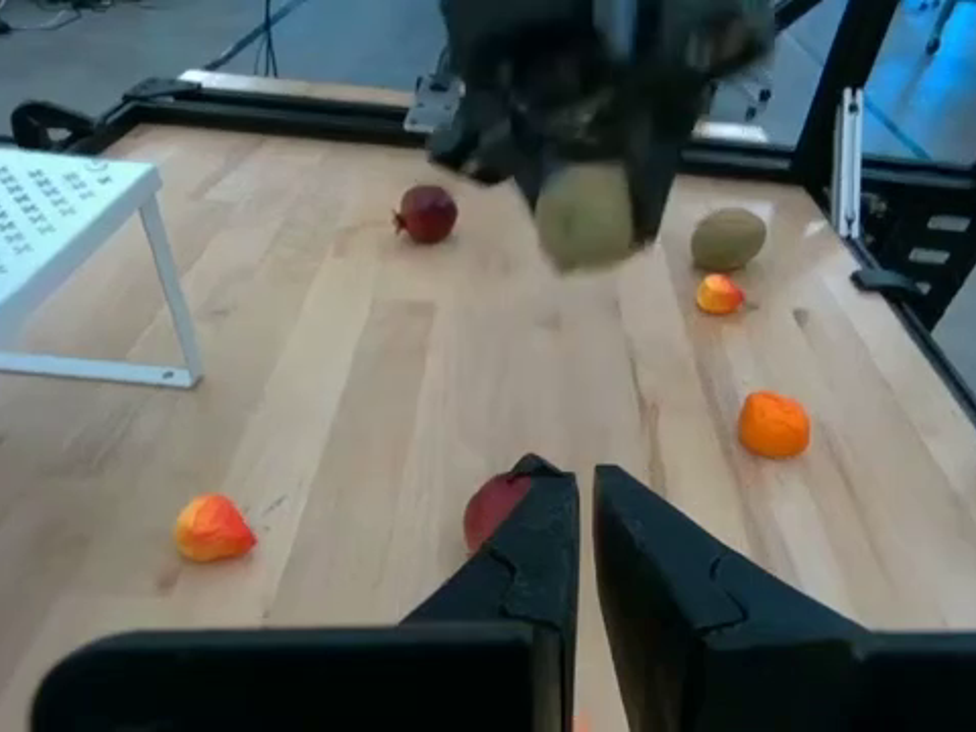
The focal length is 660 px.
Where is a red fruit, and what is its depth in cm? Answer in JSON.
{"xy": [425, 216], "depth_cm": 53.8}
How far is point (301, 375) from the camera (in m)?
0.419
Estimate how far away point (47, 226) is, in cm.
27.1
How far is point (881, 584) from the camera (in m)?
0.338
